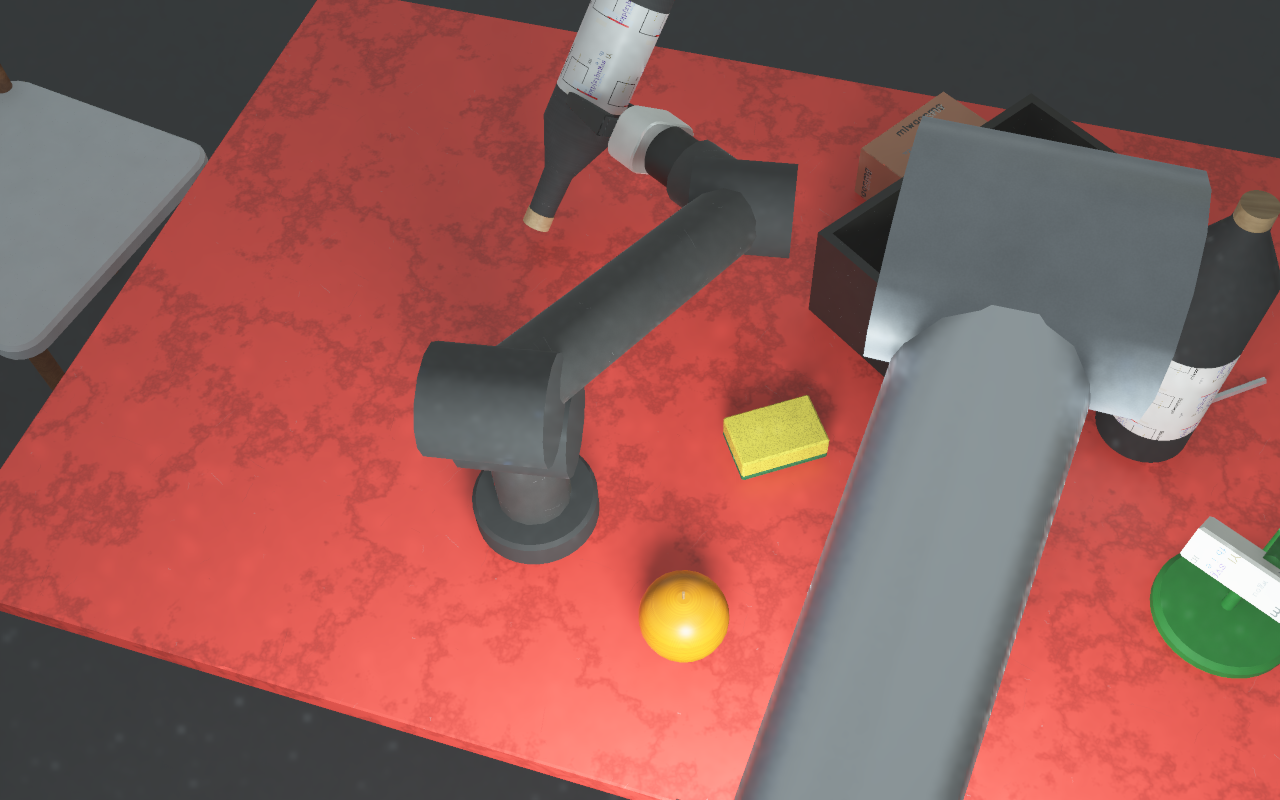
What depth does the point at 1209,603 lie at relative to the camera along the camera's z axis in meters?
1.105

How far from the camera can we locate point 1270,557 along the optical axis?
0.784 metres

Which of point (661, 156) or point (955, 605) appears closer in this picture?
point (955, 605)

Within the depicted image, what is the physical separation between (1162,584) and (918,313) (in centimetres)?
72.1

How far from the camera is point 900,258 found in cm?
50.8

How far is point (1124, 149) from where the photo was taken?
1435mm

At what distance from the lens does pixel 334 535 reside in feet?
3.913

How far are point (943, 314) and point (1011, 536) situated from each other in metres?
0.093

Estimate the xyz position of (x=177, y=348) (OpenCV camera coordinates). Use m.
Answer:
(-0.483, -0.054, 1.323)

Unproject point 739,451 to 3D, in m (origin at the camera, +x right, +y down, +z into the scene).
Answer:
(0.094, 0.049, 1.195)

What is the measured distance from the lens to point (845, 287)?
1238mm

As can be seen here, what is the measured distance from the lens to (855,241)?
126.6cm

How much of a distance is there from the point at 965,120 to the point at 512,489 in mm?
659

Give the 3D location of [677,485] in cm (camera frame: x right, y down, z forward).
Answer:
(3.6, 8.2, 121.0)

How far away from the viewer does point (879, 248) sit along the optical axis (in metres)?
1.312

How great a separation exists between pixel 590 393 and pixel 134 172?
103.3 centimetres

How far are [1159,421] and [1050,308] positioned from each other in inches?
28.51

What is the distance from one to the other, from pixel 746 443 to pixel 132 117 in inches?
77.90

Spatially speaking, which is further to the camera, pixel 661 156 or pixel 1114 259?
pixel 661 156

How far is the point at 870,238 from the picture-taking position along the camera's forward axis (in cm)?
128.3

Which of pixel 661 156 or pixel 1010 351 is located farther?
pixel 661 156
